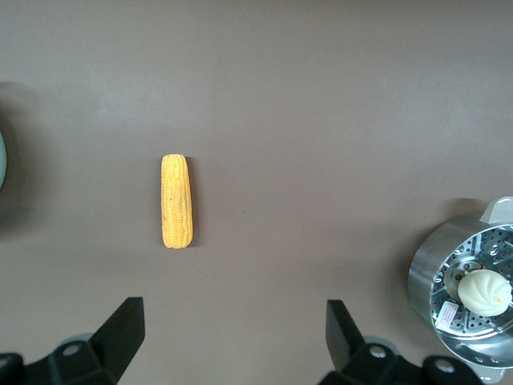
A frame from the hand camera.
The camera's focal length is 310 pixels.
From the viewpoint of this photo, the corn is 49 cm away.
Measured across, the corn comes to 5 cm.
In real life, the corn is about 15 cm long.
